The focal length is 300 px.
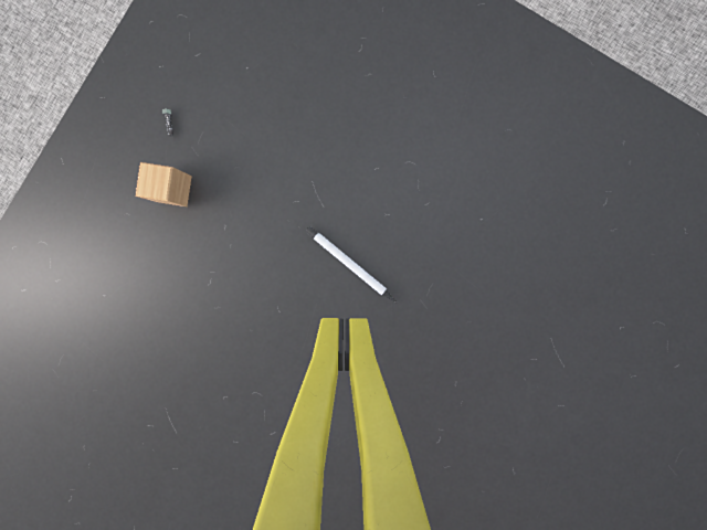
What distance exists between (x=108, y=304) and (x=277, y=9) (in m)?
0.36

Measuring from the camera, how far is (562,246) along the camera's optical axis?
300mm

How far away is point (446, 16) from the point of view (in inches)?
12.00

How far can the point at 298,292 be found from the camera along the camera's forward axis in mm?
317

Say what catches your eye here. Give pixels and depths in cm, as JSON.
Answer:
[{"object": "block", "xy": [162, 184], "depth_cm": 29.0}, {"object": "pen", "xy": [349, 263], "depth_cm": 30.5}, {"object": "bolt", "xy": [168, 120], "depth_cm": 31.8}]

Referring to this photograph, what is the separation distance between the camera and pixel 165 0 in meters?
0.32

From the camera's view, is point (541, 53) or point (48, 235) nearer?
point (541, 53)

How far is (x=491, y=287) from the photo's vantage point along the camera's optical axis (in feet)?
1.00

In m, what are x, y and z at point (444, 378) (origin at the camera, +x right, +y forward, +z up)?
(0.093, 0.308, -0.115)

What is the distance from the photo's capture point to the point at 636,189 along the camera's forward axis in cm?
29.5

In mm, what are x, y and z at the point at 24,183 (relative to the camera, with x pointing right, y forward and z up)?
(-363, 334, 90)

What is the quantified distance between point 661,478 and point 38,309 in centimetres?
67.0

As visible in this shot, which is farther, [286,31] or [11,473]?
[11,473]

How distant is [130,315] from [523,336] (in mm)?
412

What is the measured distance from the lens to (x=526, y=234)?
302 mm

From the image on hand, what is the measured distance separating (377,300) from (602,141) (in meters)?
0.27

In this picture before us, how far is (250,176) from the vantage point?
31.9 centimetres
